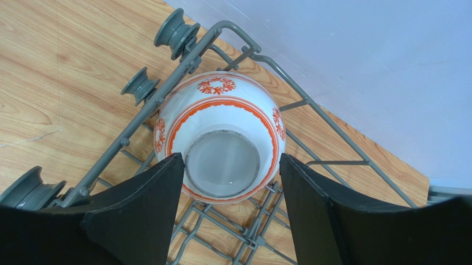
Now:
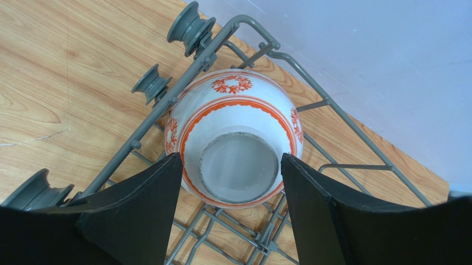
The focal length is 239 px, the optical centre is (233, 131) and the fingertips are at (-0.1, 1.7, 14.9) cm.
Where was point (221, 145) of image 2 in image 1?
[206, 142]
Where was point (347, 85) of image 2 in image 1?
[329, 85]
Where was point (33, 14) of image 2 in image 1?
[23, 20]
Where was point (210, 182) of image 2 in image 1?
[197, 178]
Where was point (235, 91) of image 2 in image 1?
[220, 91]
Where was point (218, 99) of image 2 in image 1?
[204, 100]
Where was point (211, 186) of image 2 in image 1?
[198, 181]
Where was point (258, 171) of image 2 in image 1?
[241, 167]
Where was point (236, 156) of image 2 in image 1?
[220, 153]
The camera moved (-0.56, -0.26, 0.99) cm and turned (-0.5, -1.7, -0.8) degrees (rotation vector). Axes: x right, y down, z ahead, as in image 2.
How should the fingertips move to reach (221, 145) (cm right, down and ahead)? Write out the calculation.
Same point in image 1: (206, 142)
Lens distortion: small
Corrected for the turn = (206, 142) rotated by (0.5, 1.7, 0.8) degrees = (213, 140)
Disparity in x = 213 - 221 = -8 px, too small to triangulate
Depth ≈ 13.6 cm
Right of the camera = (x - centre x) · depth / focal length = (221 - 233) · 13.6 / 239 = -0.7 cm
Down from the camera = (y - centre y) · depth / focal length = (145 - 131) · 13.6 / 239 = 0.8 cm
Offset = (right, down, depth) - fingertips = (-0.7, 0.8, 13.6) - (-0.1, 1.7, 14.9) = (-0.6, -0.9, -1.3) cm
Would the fingertips close on that exact spot? maybe
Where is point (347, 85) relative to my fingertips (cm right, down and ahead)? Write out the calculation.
Same point in image 1: (329, 85)
Lens distortion: small
Corrected for the turn = (329, 85) rotated by (0.5, 1.7, 0.8) degrees = (338, 84)
Disparity in x = 338 - 347 = -9 px, too small to triangulate
Depth ≈ 25.2 cm
Right of the camera ≈ 12.2 cm
Down from the camera ≈ -5.0 cm
Offset = (right, down, depth) - fingertips = (12.2, -5.0, 25.2) - (-0.1, 1.7, 14.9) = (12.3, -6.7, 10.3) cm
Would the fingertips close on that exact spot? no
